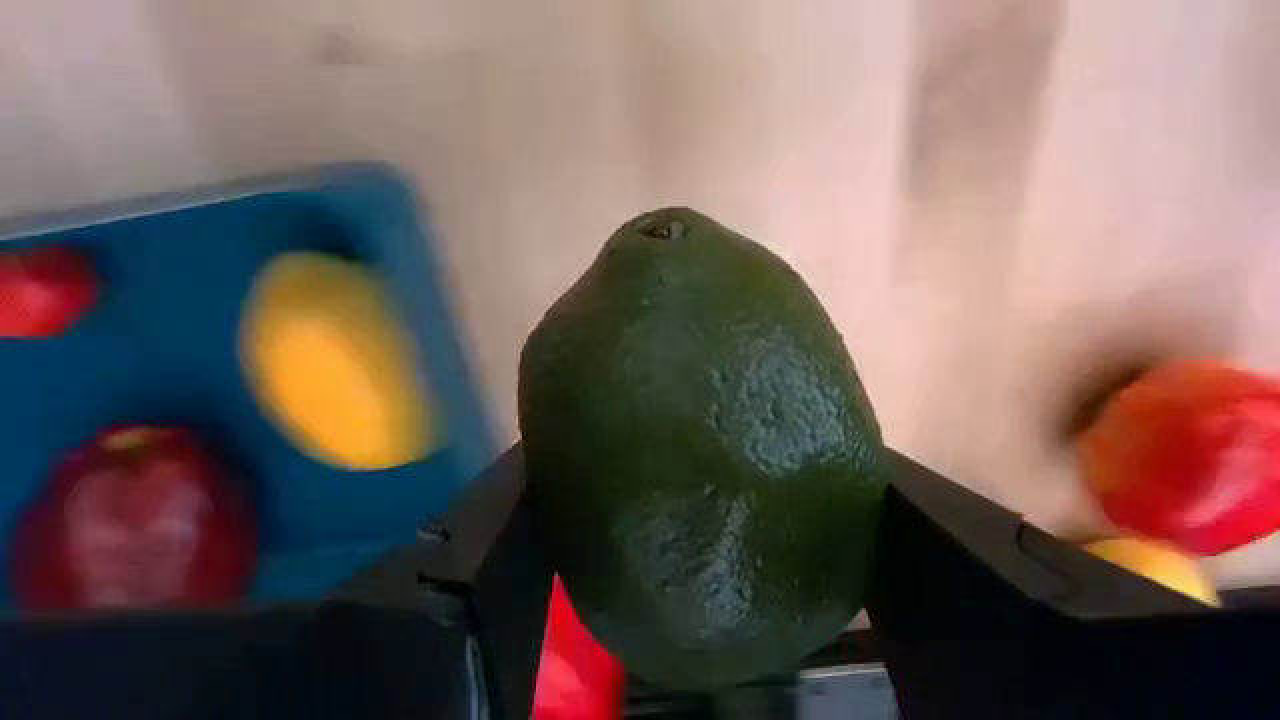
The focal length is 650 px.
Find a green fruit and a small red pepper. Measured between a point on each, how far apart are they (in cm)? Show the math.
Green fruit: at (705, 449), depth ≈ 7.4 cm
Small red pepper: at (51, 289), depth ≈ 21.2 cm
Gap across the image ≈ 20.5 cm
Depth gap = 21.2 - 7.4 = 13.8 cm
Distance = √(gap across the image² + depth gap²) = √(20.5² + 13.8²) = 24.7 cm
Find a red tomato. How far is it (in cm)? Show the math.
Location: (1181, 447)
Opposite edges: (1179, 363), (1179, 545)
Size in pixels = 545 - 363 = 182 px
Physical size ≈ 7.1 cm
Distance = focal length · physical size / size in pixels = 650 · 7.1 / 182 = 25.4 cm
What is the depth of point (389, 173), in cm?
22.5
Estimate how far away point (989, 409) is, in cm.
28.1
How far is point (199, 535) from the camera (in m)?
0.234
